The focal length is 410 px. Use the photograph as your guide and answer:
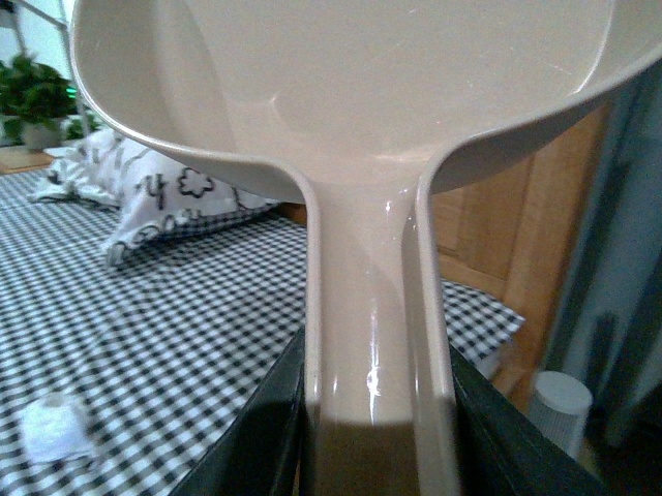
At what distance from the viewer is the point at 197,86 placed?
19.5cm

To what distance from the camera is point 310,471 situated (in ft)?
0.24

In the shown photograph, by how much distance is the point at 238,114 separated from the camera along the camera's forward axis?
0.625 ft

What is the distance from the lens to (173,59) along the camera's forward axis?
0.20 meters

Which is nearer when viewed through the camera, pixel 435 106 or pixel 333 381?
pixel 333 381

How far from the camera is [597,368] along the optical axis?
970 mm

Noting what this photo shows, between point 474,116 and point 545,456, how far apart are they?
0.442ft

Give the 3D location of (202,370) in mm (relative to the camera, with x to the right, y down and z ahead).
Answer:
(-149, 135, 477)

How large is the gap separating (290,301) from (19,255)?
21.20 inches

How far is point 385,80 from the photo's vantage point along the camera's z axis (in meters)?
0.18

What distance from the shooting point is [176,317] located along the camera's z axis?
1.886ft

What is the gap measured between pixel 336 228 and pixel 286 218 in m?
0.87

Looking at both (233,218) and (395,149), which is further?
(233,218)

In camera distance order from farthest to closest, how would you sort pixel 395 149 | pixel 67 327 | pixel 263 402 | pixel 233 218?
pixel 233 218 > pixel 67 327 > pixel 395 149 > pixel 263 402

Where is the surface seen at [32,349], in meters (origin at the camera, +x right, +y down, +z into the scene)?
(-0.366, 0.118, 0.502)

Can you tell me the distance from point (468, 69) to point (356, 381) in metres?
0.14

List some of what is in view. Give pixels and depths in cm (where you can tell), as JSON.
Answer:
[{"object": "trash wad", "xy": [52, 426], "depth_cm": 38.6}, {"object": "pale beige-pink dustpan", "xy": [362, 93], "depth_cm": 17.9}, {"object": "potted plant", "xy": [31, 93]}]

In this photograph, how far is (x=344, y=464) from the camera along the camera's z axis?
79 mm
